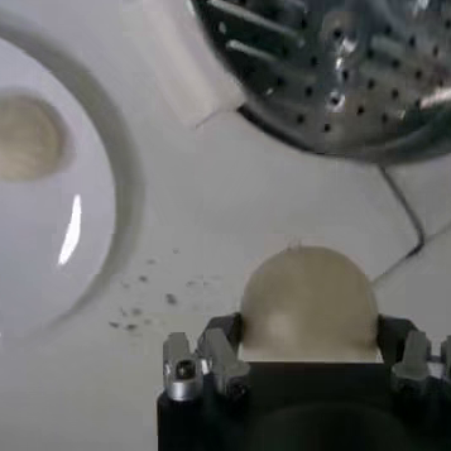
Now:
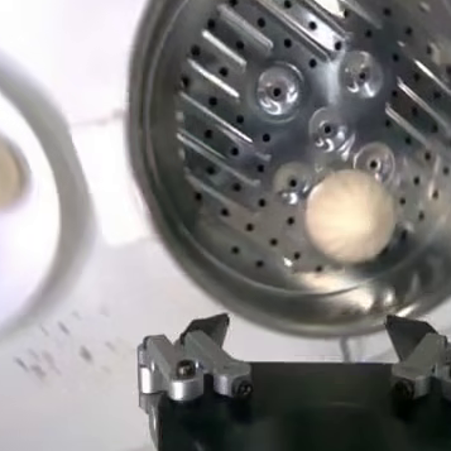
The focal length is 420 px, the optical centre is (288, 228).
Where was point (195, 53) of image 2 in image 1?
out of view
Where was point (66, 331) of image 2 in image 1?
[146, 280]
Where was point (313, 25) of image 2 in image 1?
out of view
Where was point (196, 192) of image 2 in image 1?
[250, 62]
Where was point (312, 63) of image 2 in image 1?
out of view
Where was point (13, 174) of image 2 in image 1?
[49, 129]
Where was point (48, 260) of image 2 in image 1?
[110, 209]
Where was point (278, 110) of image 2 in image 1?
out of view
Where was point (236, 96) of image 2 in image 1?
out of view
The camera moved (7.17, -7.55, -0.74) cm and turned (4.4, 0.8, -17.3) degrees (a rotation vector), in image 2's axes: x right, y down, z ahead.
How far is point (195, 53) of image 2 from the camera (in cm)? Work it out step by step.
In image 1: out of view, so can't triangulate
Estimated depth ≈ 31.0 cm
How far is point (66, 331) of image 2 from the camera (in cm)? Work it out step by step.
In image 1: (146, 280)
Lens distortion: small
With the camera's turn undone = (146, 280) rotated by (-4.4, -0.8, 17.3) degrees = (124, 267)
Parallax in y = 267 - 331 = -64 px
Pixels from centre = 267 - 228 = 39 px
Depth = (focal length · move down - pixels from centre · move ahead) / parallax = (420 · (-7.55) - 39 · (-0.74)) / (-64) = (-3171 - (-28.86)) / (-64) = -3142.14 / (-64) = 49.1 cm
